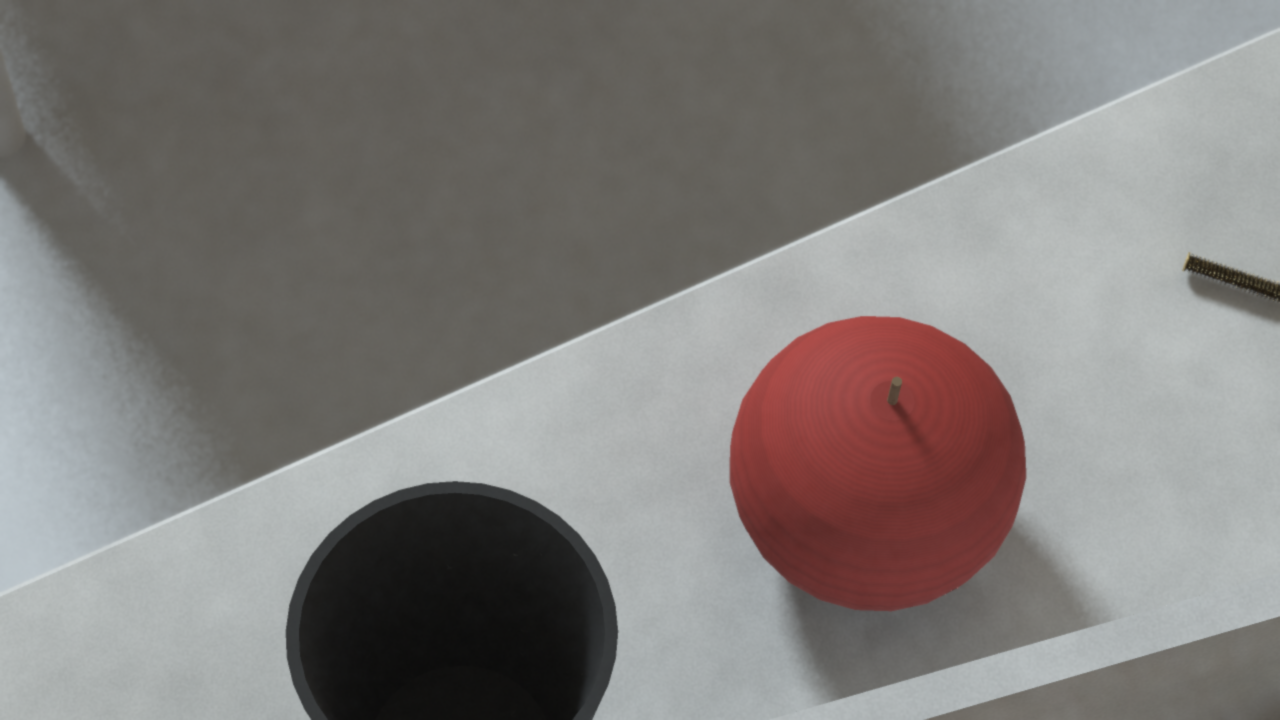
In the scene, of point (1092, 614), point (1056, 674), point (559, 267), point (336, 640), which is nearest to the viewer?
point (1056, 674)

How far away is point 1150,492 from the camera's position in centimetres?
75.5

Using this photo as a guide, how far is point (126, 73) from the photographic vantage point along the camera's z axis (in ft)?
5.374

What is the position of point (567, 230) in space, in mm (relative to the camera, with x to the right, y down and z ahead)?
(-41, -73, 1598)

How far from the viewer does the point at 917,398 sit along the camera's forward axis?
0.688 metres

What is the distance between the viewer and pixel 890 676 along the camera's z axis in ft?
2.388

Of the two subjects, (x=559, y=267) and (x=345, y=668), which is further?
(x=559, y=267)

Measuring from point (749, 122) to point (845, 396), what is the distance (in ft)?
3.146

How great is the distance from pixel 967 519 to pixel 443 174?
3.134 ft

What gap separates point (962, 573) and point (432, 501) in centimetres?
13.7

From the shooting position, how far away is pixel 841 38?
5.465ft

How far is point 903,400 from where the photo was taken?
687 mm

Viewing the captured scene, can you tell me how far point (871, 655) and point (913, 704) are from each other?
13.4cm

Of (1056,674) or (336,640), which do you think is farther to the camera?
(336,640)

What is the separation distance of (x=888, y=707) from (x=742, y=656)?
0.136m

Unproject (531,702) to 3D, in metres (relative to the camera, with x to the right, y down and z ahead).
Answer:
(-0.028, 0.087, 0.717)

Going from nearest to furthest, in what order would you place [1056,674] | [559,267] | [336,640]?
[1056,674] → [336,640] → [559,267]

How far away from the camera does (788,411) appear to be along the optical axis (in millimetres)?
693

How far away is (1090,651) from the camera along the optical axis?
0.603 meters

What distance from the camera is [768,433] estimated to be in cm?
69.5

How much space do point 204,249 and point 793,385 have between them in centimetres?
93.5

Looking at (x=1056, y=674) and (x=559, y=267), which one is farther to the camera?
(x=559, y=267)

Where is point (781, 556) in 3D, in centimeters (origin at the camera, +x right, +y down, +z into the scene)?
(3.5, 4.9, 70.2)
